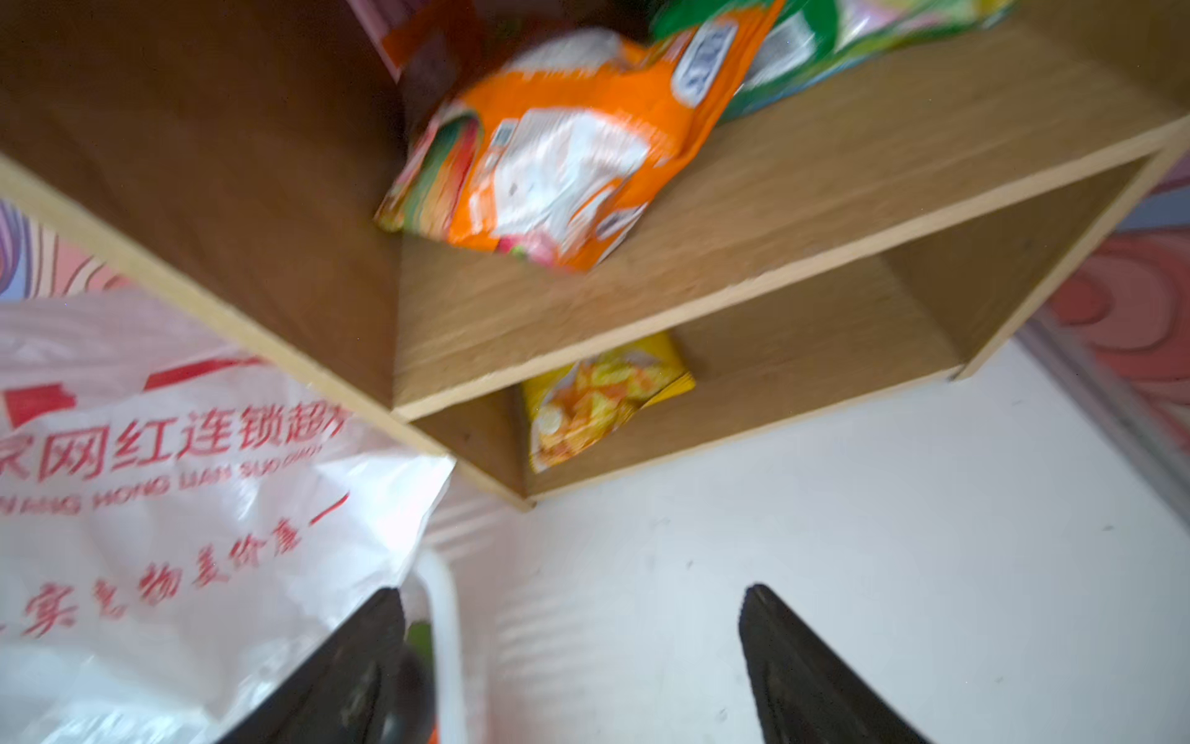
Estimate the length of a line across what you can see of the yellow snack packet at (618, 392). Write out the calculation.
Actual size: about 12.3 cm
Opposite edges: (528, 428), (686, 366)
Apparent size = sqrt((686 - 528)^2 + (428 - 366)^2) = 170 px
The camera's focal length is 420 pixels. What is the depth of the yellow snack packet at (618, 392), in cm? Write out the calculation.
Depth = focal length * actual size / apparent size = 420 * 12.3 / 170 = 30.4 cm
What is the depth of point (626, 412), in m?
0.286
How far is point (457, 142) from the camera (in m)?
0.191
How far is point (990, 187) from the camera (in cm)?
14.5
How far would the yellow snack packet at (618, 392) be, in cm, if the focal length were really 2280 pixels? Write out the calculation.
Depth = focal length * actual size / apparent size = 2280 * 12.3 / 170 = 165.0 cm
